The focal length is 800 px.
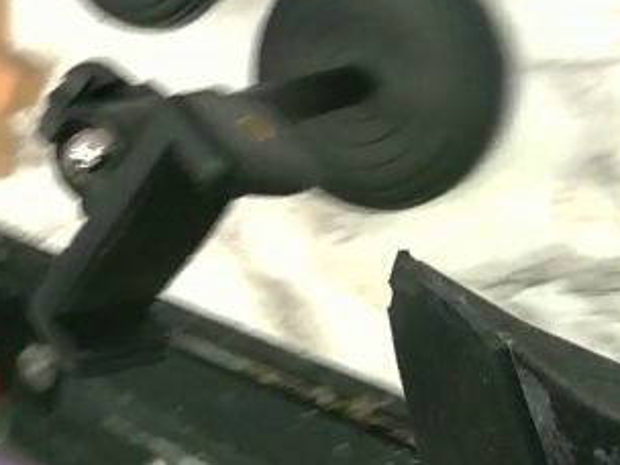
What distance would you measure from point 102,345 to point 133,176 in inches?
2.00

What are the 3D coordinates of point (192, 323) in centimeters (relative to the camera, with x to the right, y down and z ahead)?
(-6.5, 4.9, 43.8)

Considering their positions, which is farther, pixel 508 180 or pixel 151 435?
pixel 151 435

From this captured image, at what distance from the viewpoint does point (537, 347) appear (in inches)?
4.14

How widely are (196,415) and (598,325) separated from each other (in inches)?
8.71

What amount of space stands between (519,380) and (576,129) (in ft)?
0.783

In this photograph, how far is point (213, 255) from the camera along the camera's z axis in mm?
415

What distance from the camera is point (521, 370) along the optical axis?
97 millimetres

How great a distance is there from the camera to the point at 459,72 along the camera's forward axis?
31.7 cm

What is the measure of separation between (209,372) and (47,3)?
22.4cm

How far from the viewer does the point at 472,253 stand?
0.348 m

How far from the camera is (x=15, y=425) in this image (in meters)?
0.535

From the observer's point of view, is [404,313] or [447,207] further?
[447,207]

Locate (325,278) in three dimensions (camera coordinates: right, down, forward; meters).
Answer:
(0.006, 0.021, 0.385)

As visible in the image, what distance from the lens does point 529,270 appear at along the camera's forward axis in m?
0.338

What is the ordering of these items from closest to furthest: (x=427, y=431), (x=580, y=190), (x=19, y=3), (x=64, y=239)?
(x=427, y=431), (x=580, y=190), (x=19, y=3), (x=64, y=239)

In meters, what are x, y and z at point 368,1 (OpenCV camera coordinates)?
(0.023, -0.094, 0.327)

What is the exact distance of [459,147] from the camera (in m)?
0.327

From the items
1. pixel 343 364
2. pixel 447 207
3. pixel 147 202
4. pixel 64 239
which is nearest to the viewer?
pixel 147 202

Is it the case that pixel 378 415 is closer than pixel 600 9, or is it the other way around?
pixel 600 9

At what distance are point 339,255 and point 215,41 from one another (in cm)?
11.8

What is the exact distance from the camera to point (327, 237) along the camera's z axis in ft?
1.243

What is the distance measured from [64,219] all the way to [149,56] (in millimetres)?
122
